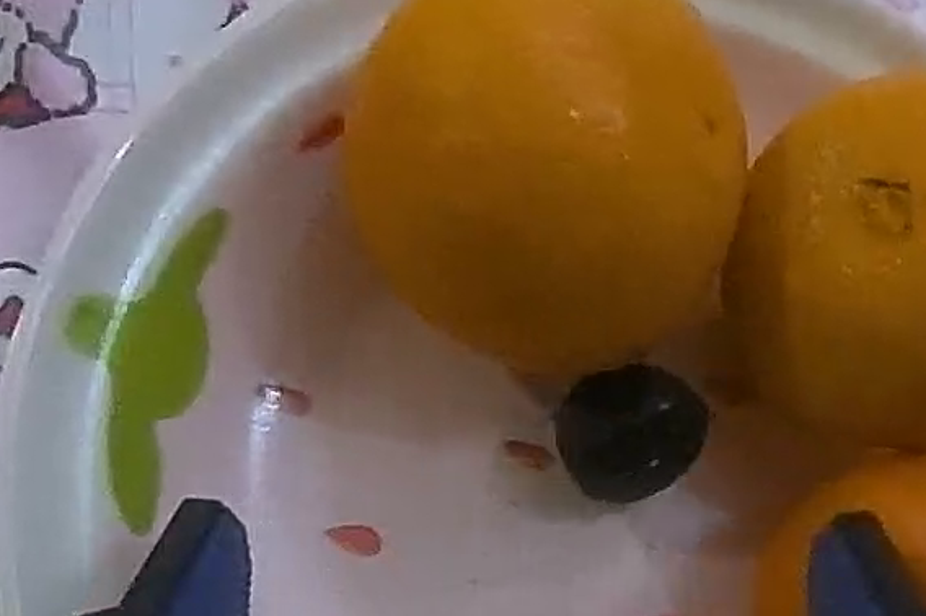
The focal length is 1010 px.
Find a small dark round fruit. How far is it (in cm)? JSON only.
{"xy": [633, 424], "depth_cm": 15.0}
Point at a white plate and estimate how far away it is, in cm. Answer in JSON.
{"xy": [129, 491], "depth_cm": 13.4}
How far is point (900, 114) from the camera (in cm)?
14.3
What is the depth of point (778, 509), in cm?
16.4
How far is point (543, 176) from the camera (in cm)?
12.9
